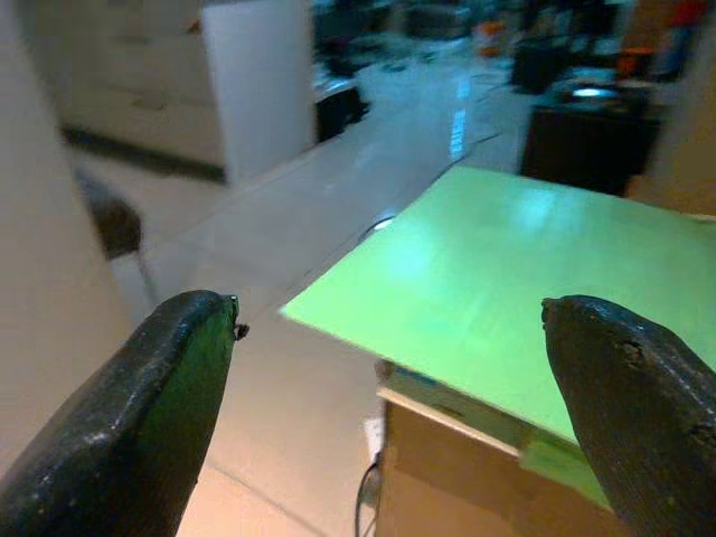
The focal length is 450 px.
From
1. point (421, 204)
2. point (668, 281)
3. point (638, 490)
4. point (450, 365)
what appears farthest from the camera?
point (421, 204)

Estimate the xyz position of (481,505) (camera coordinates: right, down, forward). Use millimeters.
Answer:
(118, 228, 426)

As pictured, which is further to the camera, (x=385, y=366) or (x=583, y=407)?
(x=385, y=366)

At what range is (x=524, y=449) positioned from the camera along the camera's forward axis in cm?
32.5

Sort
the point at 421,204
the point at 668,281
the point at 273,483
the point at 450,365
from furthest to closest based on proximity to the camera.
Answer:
1. the point at 273,483
2. the point at 421,204
3. the point at 668,281
4. the point at 450,365

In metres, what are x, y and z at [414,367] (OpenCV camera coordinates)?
(0.046, 0.083, 0.362)

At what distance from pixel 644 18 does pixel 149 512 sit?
1.391 m

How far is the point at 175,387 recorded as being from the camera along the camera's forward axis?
6.8cm

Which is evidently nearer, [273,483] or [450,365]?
[450,365]

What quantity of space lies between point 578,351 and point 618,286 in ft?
1.405

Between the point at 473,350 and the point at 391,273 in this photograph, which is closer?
the point at 473,350

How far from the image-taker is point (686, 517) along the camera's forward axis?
6.2 cm

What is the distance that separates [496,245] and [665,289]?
170mm

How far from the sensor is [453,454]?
41.6 cm

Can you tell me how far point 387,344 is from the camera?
1.260 ft

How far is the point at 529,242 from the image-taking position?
20.80 inches

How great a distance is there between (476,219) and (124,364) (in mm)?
544

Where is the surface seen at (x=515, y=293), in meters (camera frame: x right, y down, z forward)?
(0.155, 0.030, 0.444)

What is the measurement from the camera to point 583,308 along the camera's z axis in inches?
3.38

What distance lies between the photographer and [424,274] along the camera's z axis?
472 mm

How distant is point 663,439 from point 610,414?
0.042ft

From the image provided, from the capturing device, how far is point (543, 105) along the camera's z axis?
0.952 m

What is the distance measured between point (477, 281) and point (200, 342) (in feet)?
1.343
